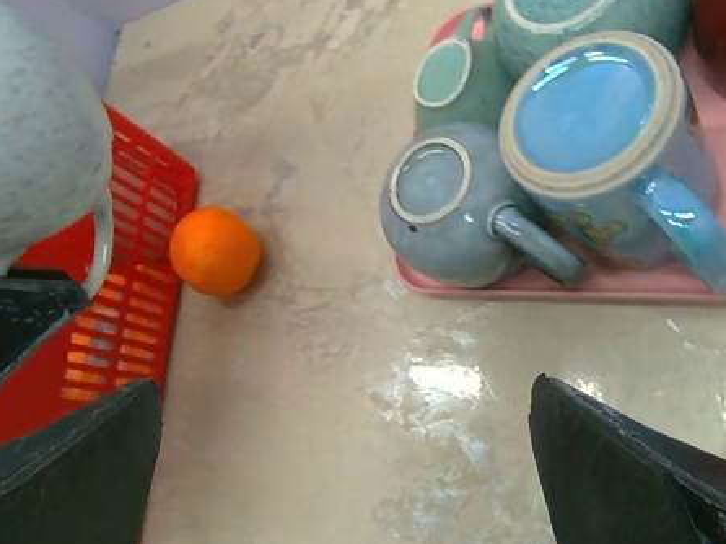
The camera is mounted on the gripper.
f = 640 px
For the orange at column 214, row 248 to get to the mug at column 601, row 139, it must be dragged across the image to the right.
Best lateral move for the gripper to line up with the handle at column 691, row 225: right.
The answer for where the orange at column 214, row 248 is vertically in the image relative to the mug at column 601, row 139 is down.
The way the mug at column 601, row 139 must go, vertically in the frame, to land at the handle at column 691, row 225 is down.
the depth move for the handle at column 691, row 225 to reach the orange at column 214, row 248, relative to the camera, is farther
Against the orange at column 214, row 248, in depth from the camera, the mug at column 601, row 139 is closer.
